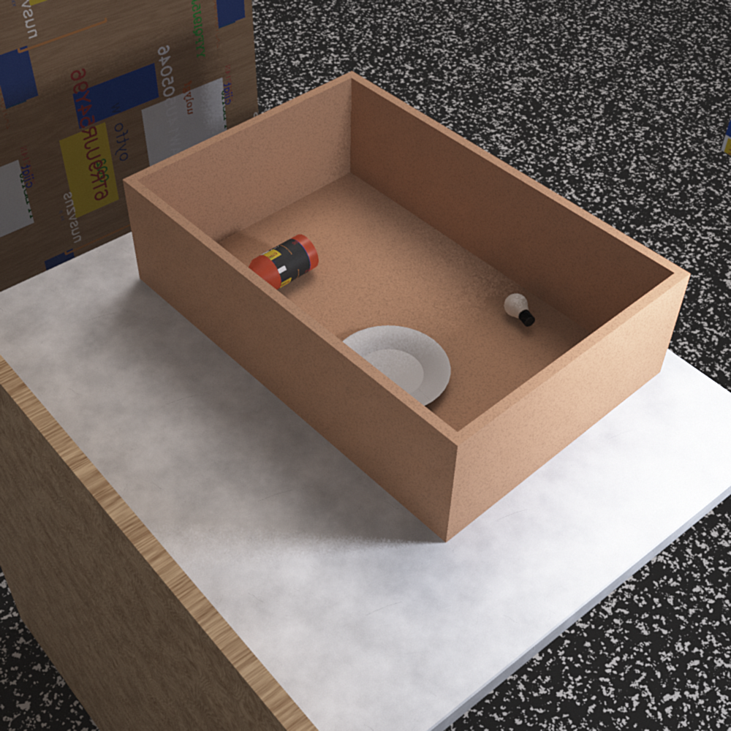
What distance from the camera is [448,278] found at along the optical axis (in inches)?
61.04

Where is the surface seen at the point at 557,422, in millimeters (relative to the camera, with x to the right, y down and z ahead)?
(223, 67, 1277)

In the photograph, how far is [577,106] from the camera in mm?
3191

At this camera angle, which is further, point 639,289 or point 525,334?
point 525,334

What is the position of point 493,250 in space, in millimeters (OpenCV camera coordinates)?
(180, -162, 1548)

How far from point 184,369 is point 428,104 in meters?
1.965

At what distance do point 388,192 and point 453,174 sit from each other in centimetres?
16.3

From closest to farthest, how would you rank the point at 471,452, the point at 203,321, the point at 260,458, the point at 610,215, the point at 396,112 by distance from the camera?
the point at 471,452
the point at 260,458
the point at 203,321
the point at 396,112
the point at 610,215

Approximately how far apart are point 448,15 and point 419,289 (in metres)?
2.265

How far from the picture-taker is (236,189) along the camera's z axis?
61.43 inches

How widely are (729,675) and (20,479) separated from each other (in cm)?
128.8

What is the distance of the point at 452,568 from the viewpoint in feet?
3.997

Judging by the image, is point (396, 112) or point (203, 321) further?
point (396, 112)

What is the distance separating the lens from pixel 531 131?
10.158 ft

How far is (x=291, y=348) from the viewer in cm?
129.4

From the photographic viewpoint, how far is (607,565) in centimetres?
122.5

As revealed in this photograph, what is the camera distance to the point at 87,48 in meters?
1.732
